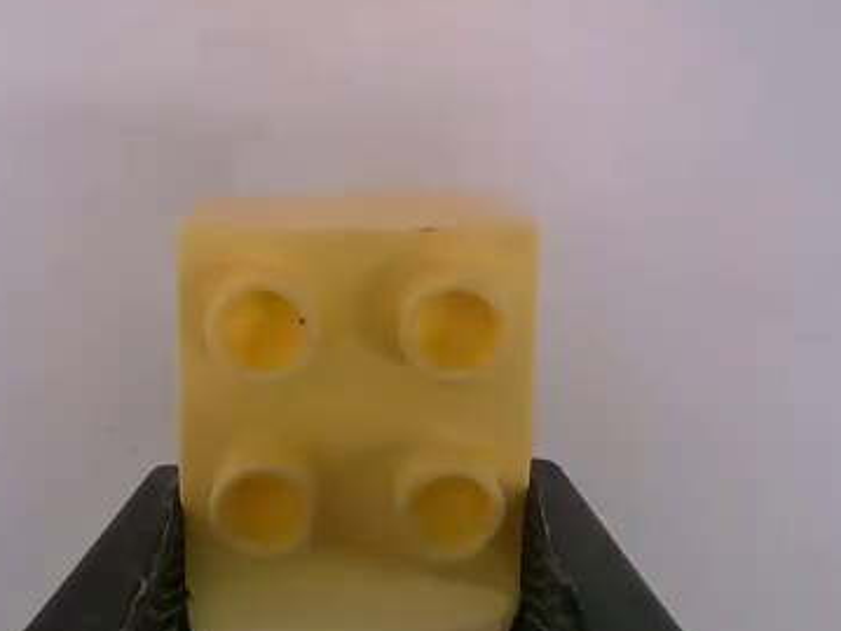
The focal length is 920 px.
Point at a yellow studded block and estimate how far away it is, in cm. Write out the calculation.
Pixel: (357, 329)
Opposite edges: (181, 417), (530, 417)
Size in pixels = 530 − 181 = 349 px
Physical size ≈ 3.0 cm
Depth = focal length × physical size / size in pixels = 920 × 3.0 / 349 = 7.9 cm
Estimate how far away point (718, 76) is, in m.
0.129
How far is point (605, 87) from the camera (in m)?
0.131
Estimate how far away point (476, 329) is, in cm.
7.7
